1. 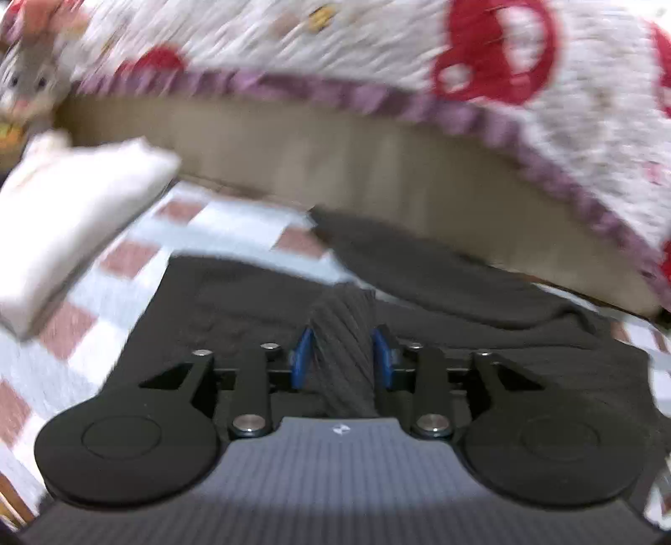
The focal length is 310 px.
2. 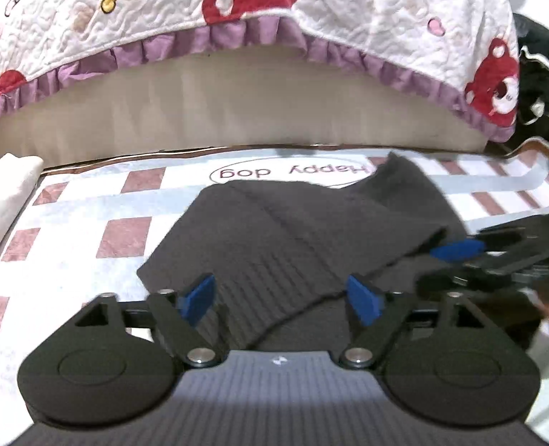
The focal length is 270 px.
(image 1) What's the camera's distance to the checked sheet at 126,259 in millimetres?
320mm.
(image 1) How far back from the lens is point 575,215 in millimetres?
407mm.
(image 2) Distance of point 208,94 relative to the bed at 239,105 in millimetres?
60mm.
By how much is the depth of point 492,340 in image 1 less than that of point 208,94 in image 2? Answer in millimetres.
117mm.
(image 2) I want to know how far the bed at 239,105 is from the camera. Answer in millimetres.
441mm.
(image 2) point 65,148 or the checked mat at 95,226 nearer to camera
The checked mat at 95,226.
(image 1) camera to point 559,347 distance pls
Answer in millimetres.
305mm.
